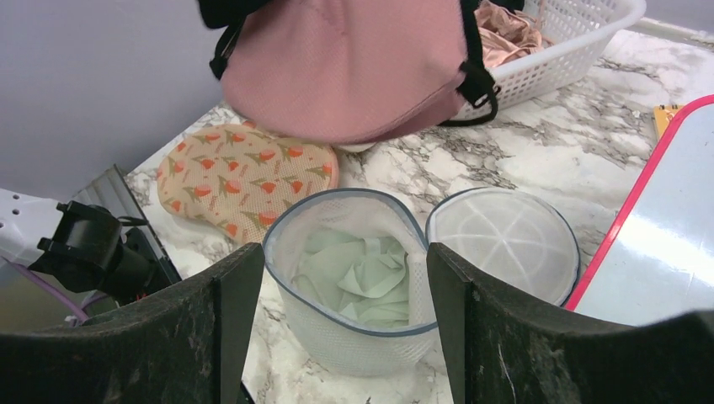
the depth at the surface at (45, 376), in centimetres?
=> about 4.9 cm
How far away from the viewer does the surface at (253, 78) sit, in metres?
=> about 0.199 m
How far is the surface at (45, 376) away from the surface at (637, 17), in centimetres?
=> about 53.9 cm
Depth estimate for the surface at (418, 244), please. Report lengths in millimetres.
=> about 344 mm
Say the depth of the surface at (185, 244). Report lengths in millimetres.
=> about 537 mm
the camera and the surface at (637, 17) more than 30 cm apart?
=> yes
